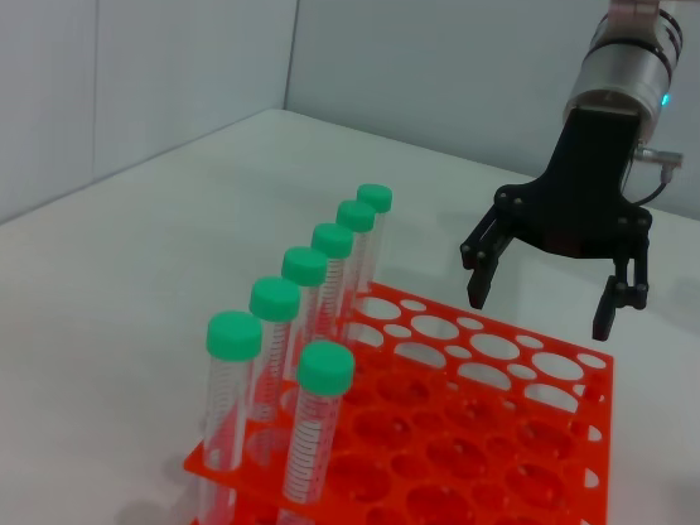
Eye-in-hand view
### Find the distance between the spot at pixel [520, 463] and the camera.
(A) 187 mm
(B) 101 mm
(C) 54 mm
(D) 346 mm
D

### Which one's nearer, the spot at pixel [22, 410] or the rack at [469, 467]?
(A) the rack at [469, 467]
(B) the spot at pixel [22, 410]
A

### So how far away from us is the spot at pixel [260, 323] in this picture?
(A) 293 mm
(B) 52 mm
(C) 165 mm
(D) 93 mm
A

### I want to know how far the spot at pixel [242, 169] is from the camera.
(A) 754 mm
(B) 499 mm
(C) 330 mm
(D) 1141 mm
A

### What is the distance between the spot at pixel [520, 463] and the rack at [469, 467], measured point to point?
23 mm

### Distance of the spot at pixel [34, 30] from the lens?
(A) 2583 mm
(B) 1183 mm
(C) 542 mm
C

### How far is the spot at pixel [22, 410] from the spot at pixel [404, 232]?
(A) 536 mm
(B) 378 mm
B

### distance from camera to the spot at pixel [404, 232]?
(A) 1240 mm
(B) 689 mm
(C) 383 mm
B

